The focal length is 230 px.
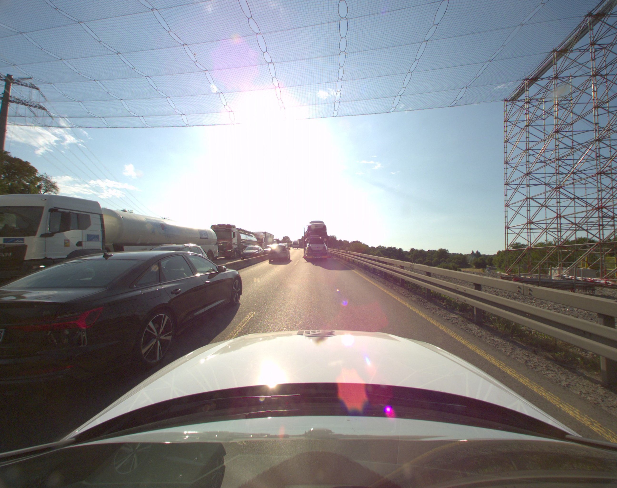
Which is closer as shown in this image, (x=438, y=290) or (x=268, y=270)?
(x=438, y=290)

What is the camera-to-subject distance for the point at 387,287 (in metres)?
7.95

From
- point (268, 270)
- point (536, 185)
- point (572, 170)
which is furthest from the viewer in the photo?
point (536, 185)

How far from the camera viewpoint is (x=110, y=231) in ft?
33.6

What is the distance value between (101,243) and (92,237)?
436 mm

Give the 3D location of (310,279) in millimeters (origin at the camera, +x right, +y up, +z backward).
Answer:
(-106, -1627, -10437)

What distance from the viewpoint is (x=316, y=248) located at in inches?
802

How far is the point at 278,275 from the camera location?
1153cm

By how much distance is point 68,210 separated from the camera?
800cm

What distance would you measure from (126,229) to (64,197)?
9.55 feet

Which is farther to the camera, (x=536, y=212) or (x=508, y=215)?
(x=508, y=215)

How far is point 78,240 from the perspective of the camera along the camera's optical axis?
8.35 m

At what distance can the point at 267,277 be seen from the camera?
35.5 feet

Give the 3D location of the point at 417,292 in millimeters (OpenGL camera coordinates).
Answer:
(3282, -1531, -7264)

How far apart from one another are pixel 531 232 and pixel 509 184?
17.9 ft

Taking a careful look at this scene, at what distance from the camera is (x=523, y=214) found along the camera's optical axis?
68.2ft

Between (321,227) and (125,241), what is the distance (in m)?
13.6

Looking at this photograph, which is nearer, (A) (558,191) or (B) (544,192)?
(A) (558,191)

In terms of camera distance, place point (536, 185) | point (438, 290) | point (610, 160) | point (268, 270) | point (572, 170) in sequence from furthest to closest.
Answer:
1. point (536, 185)
2. point (572, 170)
3. point (610, 160)
4. point (268, 270)
5. point (438, 290)

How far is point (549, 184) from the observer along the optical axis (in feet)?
60.5

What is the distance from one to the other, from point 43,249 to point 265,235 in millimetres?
37029

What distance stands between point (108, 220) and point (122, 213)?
0.89 metres

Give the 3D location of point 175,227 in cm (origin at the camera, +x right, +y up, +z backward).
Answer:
(-874, 95, -1470)
